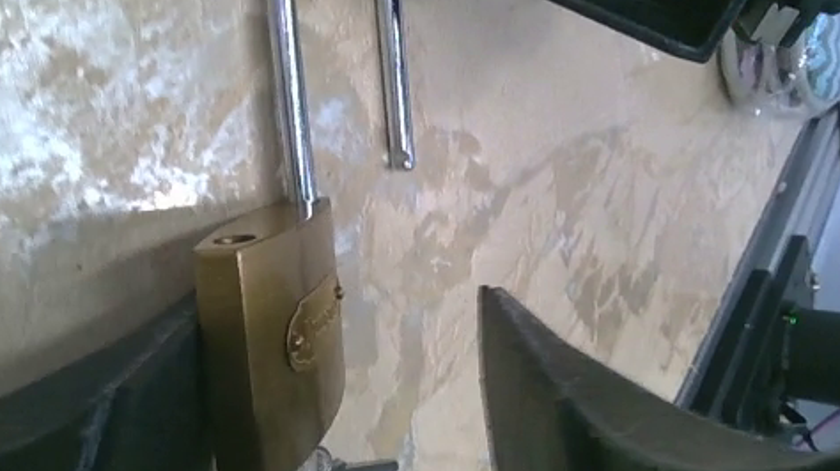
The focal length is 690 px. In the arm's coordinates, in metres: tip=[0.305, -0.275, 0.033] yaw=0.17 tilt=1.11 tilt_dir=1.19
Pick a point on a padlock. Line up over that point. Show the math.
Padlock: at (268, 289)
Going straight down, the gripper lands at: (335, 299)
Error right in the image ≈ -0.027 m
Error up in the image ≈ 0.006 m
Image right, in the arm's axes = (cos(yaw), sin(yaw)) = (cos(0.17), sin(0.17)) = (0.986, 0.169)
Image up, in the arm's axes = (-sin(yaw), cos(yaw)) = (-0.169, 0.986)
Move = error right × image right + error up × image up = -0.027 × (0.986, 0.169) + 0.006 × (-0.169, 0.986) = (-0.028, 0.001) m
Target = tip + move = (0.305, -0.275) + (-0.028, 0.001) = (0.277, -0.274) m
Distance to move = √((-0.028)² + 0.001²) = 0.028 m
Lined up before the move (within 0.02 m)? 0.028 ≥ 0.02, so no
